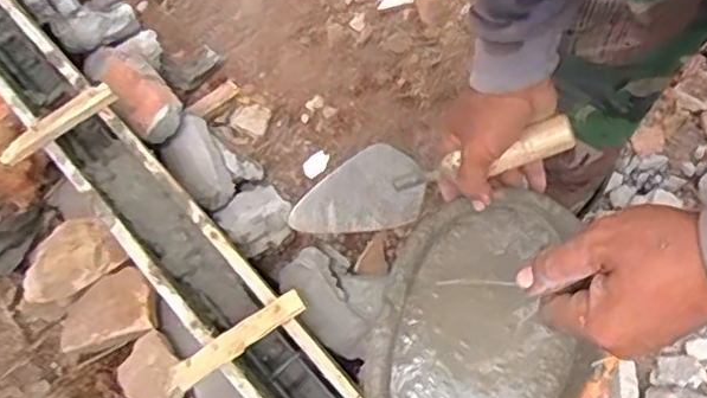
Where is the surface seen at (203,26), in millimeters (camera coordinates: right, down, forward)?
(-294, -343, 1465)

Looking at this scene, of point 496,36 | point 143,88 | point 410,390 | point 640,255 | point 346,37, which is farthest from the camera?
point 346,37

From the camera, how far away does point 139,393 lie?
1078mm

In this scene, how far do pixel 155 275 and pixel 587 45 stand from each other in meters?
0.641

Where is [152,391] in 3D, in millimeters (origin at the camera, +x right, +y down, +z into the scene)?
(-299, 292, 1065)

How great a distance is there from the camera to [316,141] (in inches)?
50.76

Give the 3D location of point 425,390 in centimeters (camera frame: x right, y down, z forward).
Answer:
(6.5, 17.3, 60.2)

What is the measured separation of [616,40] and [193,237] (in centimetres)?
66.8

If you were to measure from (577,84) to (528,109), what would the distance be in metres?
0.128

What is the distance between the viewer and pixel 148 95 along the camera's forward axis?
1165 millimetres

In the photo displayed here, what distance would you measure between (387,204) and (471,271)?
11.0cm

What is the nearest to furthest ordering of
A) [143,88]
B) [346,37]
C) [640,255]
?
1. [640,255]
2. [143,88]
3. [346,37]

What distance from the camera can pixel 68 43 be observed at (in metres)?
1.360

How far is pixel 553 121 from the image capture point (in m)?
0.584

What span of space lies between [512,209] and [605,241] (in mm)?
268

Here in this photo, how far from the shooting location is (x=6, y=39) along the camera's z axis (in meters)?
1.306

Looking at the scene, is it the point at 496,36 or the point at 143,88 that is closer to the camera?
the point at 496,36

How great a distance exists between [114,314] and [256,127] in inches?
17.31

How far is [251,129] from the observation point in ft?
4.411

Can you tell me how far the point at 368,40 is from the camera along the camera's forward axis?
124.3 cm

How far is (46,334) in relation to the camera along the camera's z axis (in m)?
1.126

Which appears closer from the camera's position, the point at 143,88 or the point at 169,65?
the point at 143,88

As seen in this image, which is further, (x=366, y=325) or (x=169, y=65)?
(x=169, y=65)
